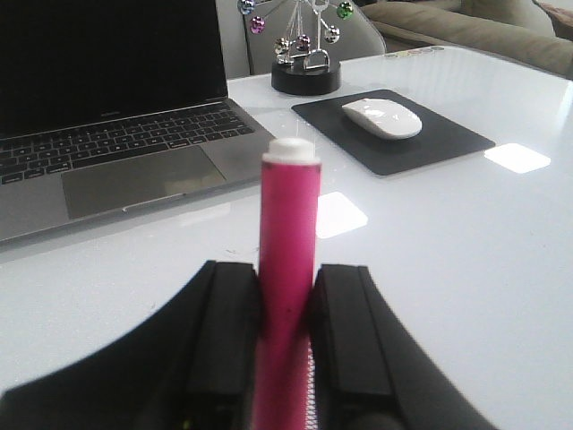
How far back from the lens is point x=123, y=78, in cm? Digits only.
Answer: 53
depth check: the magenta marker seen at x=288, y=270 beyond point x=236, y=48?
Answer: no
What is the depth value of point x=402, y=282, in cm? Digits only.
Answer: 32
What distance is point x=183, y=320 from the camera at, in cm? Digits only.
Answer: 9
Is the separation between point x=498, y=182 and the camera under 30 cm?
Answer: no
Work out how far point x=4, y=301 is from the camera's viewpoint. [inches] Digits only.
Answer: 12
